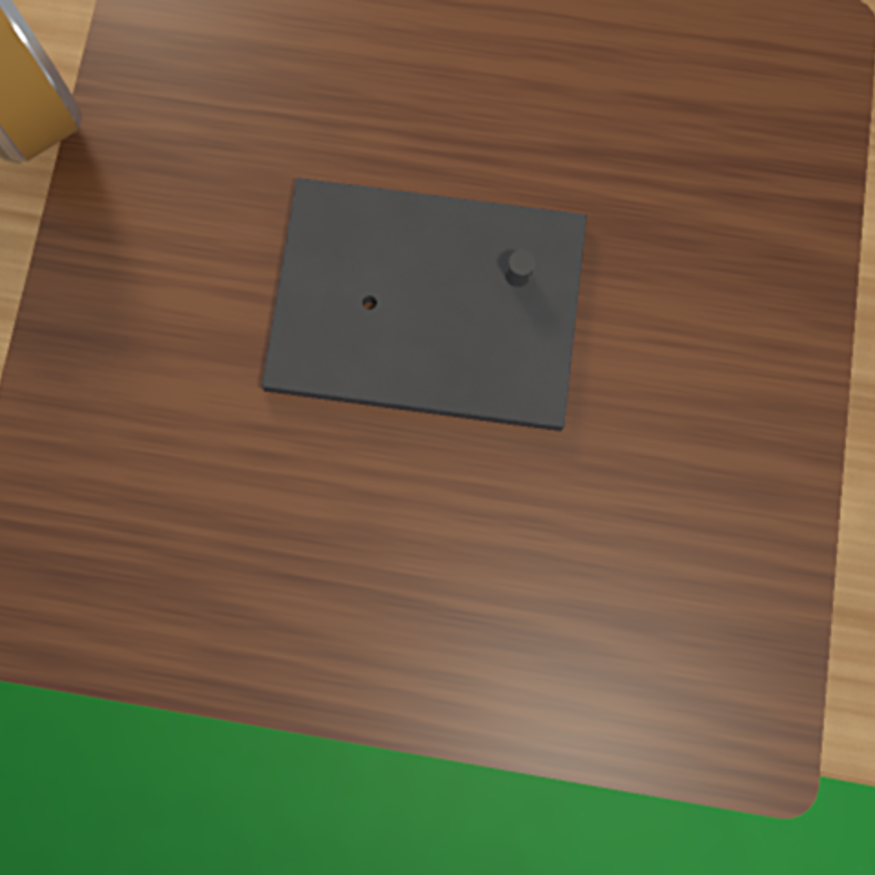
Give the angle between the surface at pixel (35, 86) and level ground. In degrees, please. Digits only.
63
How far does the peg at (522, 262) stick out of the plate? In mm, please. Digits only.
15
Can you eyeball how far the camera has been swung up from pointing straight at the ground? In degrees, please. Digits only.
12
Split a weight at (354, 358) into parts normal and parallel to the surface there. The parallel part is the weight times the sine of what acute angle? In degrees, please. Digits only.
0
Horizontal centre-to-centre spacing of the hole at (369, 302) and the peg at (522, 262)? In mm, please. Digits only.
64
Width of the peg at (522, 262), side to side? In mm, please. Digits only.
11
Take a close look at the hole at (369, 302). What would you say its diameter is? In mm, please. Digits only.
6
